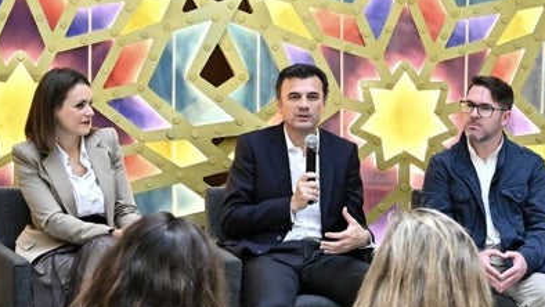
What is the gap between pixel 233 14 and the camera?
6.31 meters

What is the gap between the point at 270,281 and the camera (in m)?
5.51

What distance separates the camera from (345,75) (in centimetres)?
650

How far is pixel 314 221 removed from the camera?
590cm

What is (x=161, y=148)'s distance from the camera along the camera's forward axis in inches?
247

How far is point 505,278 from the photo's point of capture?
18.7 ft

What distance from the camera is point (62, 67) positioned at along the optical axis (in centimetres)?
601

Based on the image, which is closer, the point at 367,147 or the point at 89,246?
the point at 89,246

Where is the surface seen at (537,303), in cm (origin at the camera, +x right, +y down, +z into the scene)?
(95, 54, 569)

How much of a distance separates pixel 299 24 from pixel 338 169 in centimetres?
77

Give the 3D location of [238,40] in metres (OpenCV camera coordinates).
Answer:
(-0.14, -0.45, 6.34)

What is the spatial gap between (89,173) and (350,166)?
988mm

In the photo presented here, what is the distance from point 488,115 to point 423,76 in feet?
2.21

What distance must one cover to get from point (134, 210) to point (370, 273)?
8.63 ft

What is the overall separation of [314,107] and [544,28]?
4.30ft

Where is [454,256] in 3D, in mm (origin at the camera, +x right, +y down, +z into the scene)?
(382, 217, 3320)

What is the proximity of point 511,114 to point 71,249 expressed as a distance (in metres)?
2.10

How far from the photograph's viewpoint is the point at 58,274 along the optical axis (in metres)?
5.54

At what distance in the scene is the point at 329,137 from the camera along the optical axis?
5.98 metres

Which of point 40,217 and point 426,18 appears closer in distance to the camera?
point 40,217
